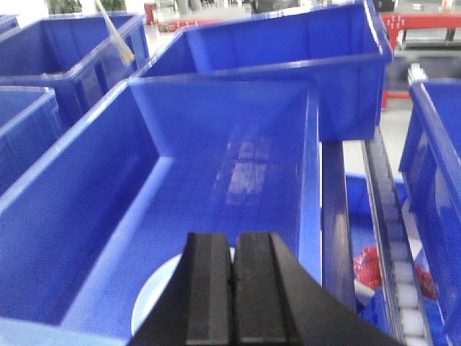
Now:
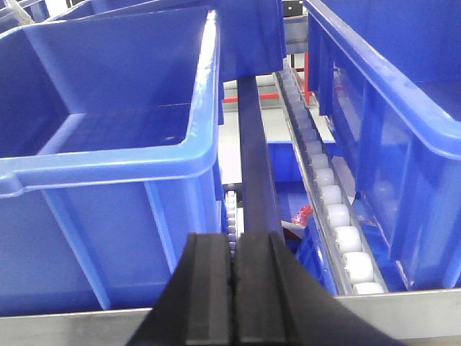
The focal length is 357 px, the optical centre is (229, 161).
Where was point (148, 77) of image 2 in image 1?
[235, 136]
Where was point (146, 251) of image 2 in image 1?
out of view
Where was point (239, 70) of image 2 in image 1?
[326, 134]
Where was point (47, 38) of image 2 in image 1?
[150, 93]
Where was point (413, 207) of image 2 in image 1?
out of view
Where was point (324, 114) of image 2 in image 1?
[414, 211]
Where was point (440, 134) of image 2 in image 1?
out of view
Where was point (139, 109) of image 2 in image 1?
[223, 162]
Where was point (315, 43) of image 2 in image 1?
[416, 133]
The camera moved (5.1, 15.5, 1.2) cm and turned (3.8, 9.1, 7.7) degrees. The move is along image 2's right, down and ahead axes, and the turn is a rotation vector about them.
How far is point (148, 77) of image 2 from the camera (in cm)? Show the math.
In image 1: (235, 136)
Lens distortion: small
Corrected for the turn = (235, 136) rotated by (-3.8, -9.1, -7.7) degrees = (176, 163)
Shift in y = 163 − 77 = 86 px
Pixels from centre = 163 − 161 = 2 px
Depth = (focal length × move down − pixels from centre × move ahead) / shift = (357 × 15.5 − 2 × 1.2) / 86 = (5533.5 − 2.4) / 86 = 5531.1 / 86 = 64.3 cm
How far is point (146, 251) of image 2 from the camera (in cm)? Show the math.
In image 1: out of view, so can't triangulate
Depth by eye ≈ 27.7 cm
